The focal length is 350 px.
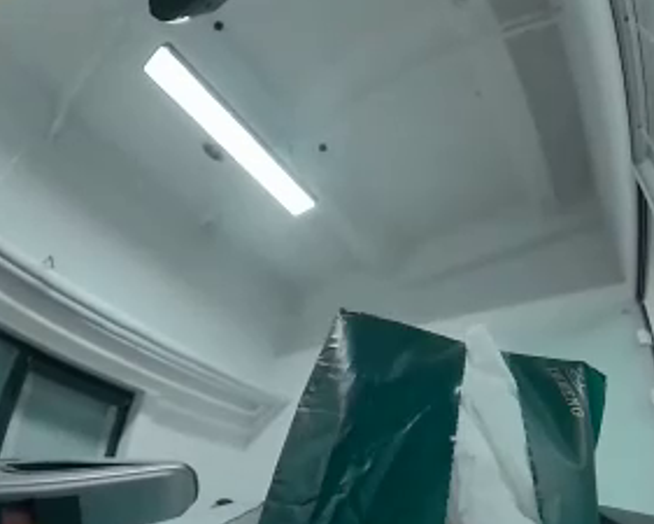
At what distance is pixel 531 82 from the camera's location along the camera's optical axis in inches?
75.15

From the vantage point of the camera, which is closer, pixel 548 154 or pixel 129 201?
pixel 548 154

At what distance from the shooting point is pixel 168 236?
308.2 centimetres

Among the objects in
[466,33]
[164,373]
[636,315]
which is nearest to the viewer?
[636,315]

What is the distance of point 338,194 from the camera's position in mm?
2957

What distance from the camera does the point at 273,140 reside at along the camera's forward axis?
2.665m

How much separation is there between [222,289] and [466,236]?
7.434 feet

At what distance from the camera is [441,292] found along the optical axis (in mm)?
2724

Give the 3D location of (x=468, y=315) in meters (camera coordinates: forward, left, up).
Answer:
(2.296, -0.983, -0.361)

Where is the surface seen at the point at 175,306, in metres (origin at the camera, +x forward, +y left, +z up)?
(2.982, 1.280, -0.340)

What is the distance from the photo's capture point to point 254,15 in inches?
79.75

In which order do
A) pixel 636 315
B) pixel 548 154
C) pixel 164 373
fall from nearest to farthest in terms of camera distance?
pixel 636 315, pixel 548 154, pixel 164 373

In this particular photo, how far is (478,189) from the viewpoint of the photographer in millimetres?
2626

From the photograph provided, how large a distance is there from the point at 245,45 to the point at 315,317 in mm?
2396

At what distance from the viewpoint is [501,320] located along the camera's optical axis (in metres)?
2.048

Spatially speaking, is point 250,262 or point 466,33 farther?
point 250,262

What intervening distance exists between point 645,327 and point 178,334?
3.360m

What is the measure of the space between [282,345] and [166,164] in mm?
1984

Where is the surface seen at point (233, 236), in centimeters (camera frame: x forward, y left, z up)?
(343.1, 87.6, 24.7)

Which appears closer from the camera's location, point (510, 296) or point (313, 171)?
point (510, 296)

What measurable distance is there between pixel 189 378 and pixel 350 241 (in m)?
1.778

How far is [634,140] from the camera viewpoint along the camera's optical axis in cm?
93.3

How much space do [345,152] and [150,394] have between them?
242.3cm
